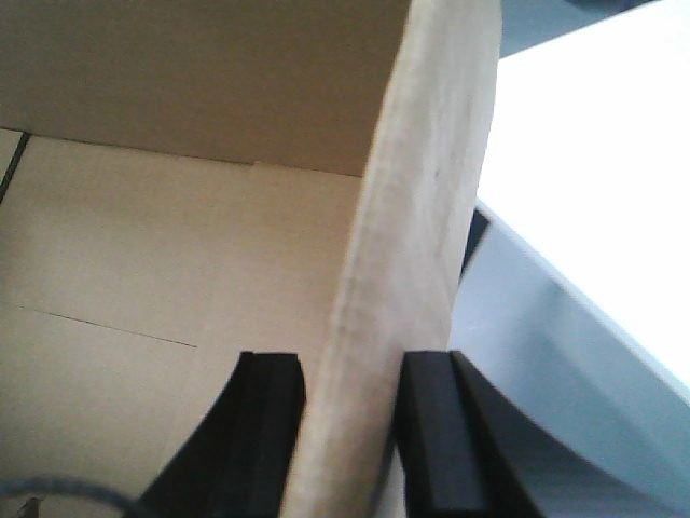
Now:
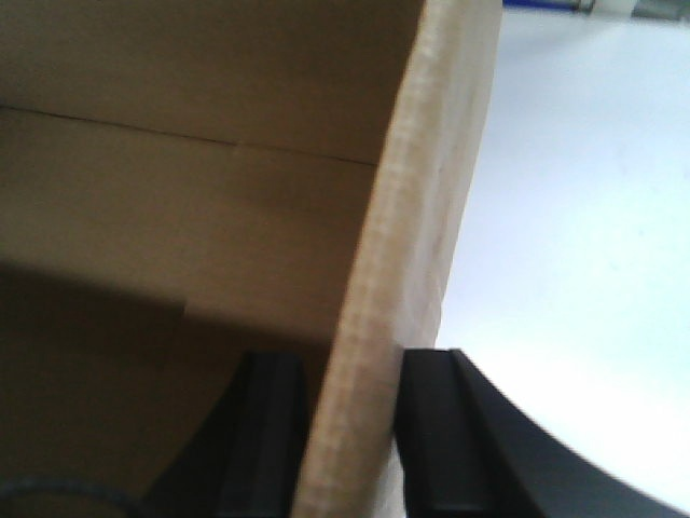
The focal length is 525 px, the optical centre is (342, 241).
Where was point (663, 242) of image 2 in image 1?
[647, 313]
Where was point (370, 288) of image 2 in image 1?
moved
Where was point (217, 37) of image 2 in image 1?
[252, 119]
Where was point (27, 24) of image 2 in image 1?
[100, 111]
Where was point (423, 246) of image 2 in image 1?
moved
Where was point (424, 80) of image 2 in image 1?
moved
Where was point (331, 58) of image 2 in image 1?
[341, 133]
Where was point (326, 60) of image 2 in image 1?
[336, 134]
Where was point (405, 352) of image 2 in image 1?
on the gripper
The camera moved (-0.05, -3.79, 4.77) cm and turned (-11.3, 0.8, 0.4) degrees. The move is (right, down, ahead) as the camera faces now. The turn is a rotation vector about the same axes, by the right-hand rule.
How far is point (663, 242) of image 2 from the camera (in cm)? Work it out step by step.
Same point in image 1: (647, 313)
Lens distortion: small
Without the rotation = (647, 313) rotated by (11.3, -0.8, -0.4) degrees = (635, 207)
Disparity in y = 207 - 242 = -35 px
Pixels from centre = 207 - 241 = -34 px
Depth = (focal length * move down - pixels from centre * move ahead) / disparity = (525 * (-3.79) - (-34) * 4.77) / (-35) = (-1989.75 - (-162.18)) / (-35) = -1827.57 / (-35) = 52.2 cm
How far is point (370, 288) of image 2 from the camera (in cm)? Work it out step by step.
Same point in image 1: it moved, so can't triangulate
Estimated depth ≈ 8.3 cm
